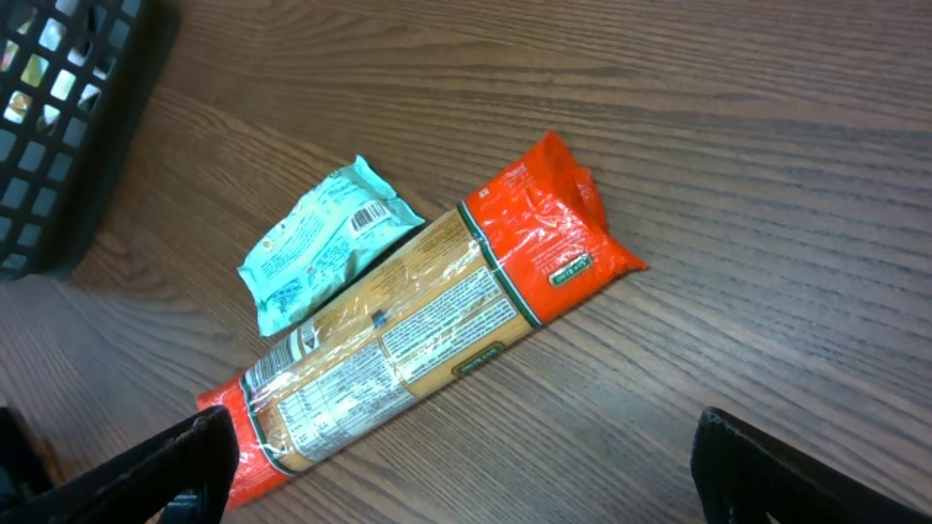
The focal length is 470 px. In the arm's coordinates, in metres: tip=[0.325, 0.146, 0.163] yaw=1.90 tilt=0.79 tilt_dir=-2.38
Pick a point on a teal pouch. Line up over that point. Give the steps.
Teal pouch: at (351, 217)
Spot straight below the gripper: (590, 409)
Offset right in the picture ≈ -0.144 m
Offset up in the picture ≈ 0.120 m
Picture right, in the arm's axes = (cos(yaw), sin(yaw)) = (cos(1.90), sin(1.90)) = (-0.323, 0.946)
Picture up, in the arm's axes = (-sin(yaw), cos(yaw)) = (-0.946, -0.323)
Move = offset right × picture right + offset up × picture up = -0.144 × (-0.323, 0.946) + 0.120 × (-0.946, -0.323) = (-0.067, -0.175) m
Target = tip + move = (0.325, 0.146) + (-0.067, -0.175) = (0.258, -0.029) m
Length of the move = √((-0.067)² + (-0.175)²) = 0.187 m
Lined up to begin with (within 0.02 m)? 0.187 ≥ 0.02, so no
